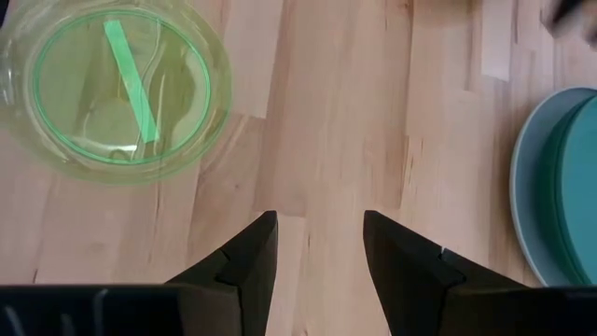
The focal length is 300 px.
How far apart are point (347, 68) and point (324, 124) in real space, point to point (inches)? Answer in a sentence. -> The real-world distance between point (347, 68) and point (324, 124) is approximately 2.4 inches.
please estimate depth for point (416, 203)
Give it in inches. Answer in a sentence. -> Looking through the camera, point (416, 203) is about 11.6 inches away.
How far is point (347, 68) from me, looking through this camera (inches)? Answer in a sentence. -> From where the picture was taken, point (347, 68) is about 11.4 inches away.
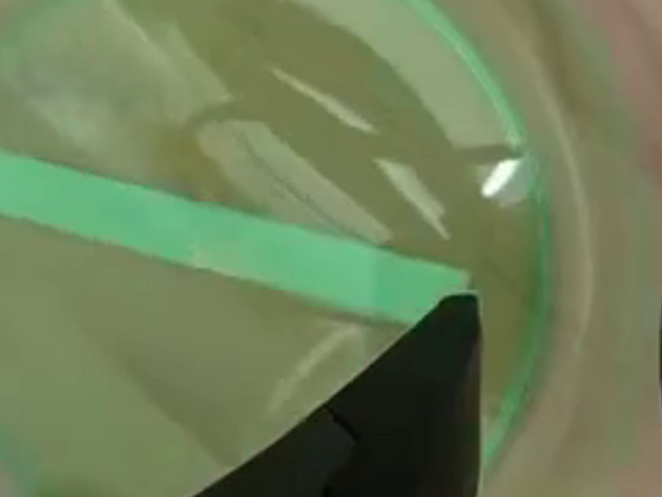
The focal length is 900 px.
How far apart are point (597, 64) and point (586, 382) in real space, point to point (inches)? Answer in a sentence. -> The real-world distance between point (597, 64) and point (586, 382) is approximately 2.2 inches.
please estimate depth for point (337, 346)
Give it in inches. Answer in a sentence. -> Looking through the camera, point (337, 346) is about 6.6 inches away.
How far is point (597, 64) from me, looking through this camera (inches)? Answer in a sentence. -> From where the picture was taken, point (597, 64) is about 5.8 inches away.
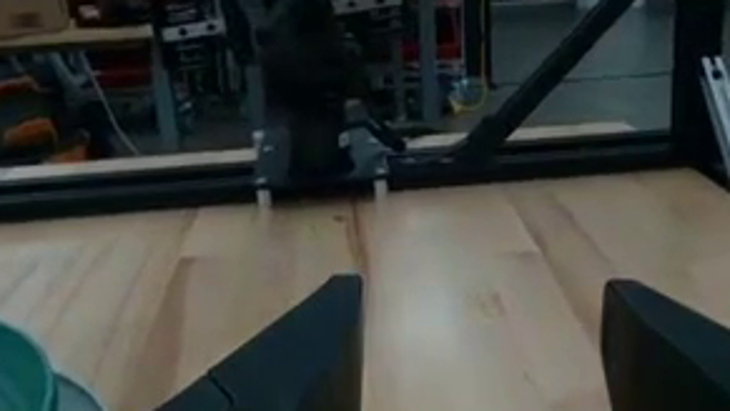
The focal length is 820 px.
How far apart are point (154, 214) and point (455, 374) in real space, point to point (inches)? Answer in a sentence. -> The real-world distance between point (154, 214) and point (455, 374) is approximately 15.5 inches.
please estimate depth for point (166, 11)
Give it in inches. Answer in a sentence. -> Looking through the camera, point (166, 11) is about 25.6 inches away.
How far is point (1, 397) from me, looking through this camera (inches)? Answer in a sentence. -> From where the picture was taken, point (1, 397) is about 16.4 inches away.
